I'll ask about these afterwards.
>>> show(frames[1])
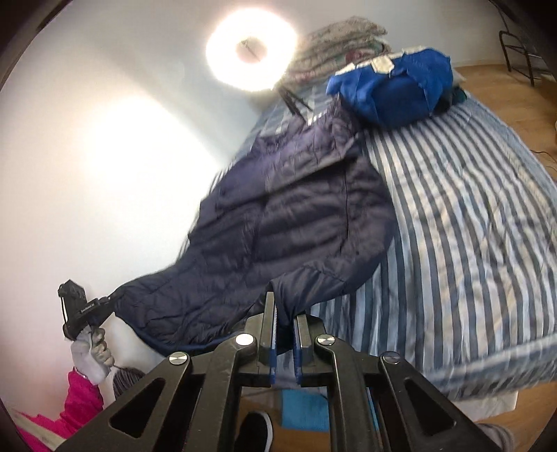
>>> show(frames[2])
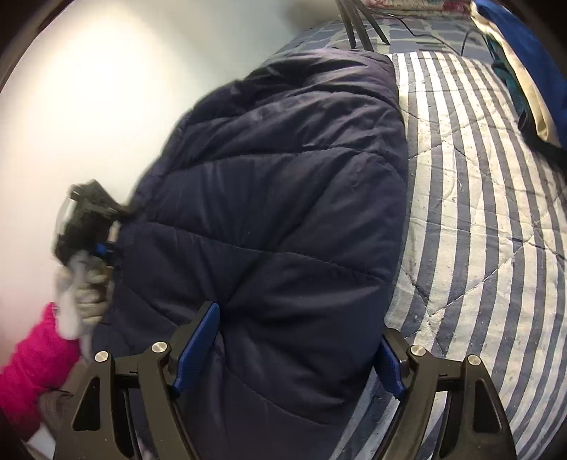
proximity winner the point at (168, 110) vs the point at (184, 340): the point at (184, 340)
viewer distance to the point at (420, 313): 4.0 inches
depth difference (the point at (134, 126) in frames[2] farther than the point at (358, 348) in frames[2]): 11.3 inches
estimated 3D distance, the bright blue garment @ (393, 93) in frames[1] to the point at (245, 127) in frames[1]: 37.1 inches
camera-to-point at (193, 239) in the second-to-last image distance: 22.8 inches
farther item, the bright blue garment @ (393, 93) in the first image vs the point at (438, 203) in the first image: the bright blue garment @ (393, 93) in the first image
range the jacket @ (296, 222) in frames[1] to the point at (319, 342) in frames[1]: 11.7 inches
